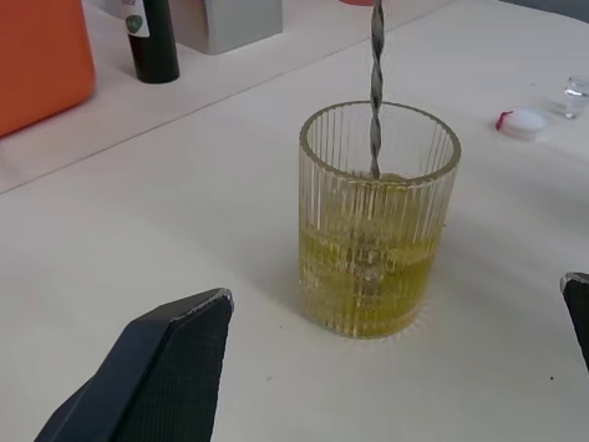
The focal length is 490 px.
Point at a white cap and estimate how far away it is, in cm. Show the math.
Pixel: (521, 122)
Edge pixels: (498, 119), (544, 127)
Apparent span = √((544 - 498)² + (127 - 119)²) = 47 px
Actual span ≈ 3.9 cm
Distance from the camera = focal length · actual span / apparent span = 490 · 3.9 / 47 = 40.7 cm
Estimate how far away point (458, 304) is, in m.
0.267
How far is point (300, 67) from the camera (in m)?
0.473
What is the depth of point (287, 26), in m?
0.547
